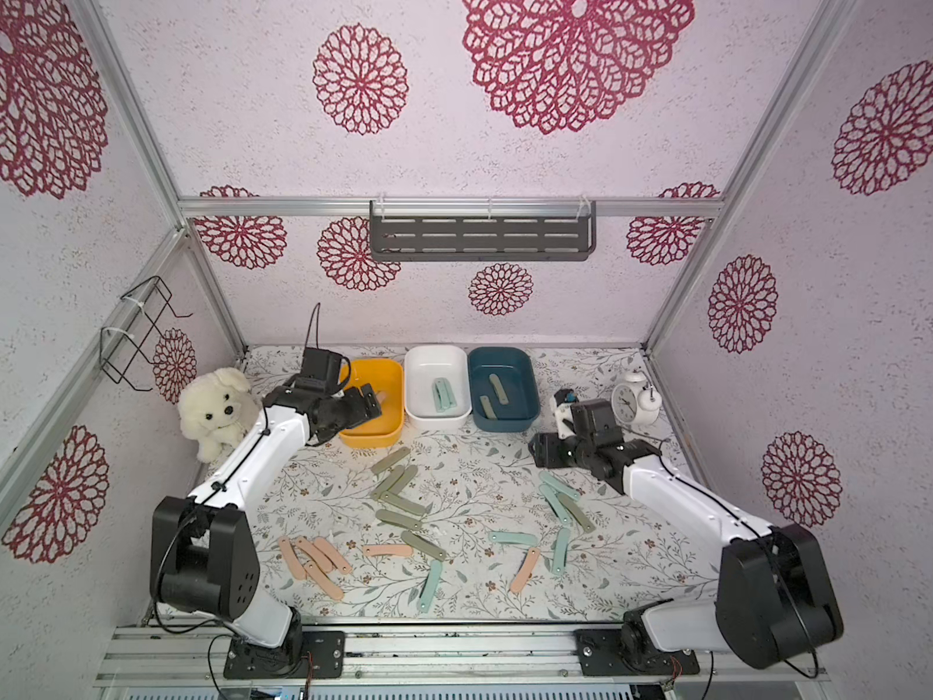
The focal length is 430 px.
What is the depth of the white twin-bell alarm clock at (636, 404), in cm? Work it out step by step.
Real size ≈ 11.6 cm
Edge pixels: (618, 385), (655, 422)
Size in pixels = √((655 − 618)² + (422 − 385)²) = 52 px
Depth = focal length × real size ÷ size in pixels = 430 × 11.6 ÷ 52 = 95.9 cm
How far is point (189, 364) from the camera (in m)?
1.032
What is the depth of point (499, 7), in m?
0.703
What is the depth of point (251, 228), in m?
1.001
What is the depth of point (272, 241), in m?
1.022
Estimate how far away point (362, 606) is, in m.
0.809
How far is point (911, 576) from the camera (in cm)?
61.3
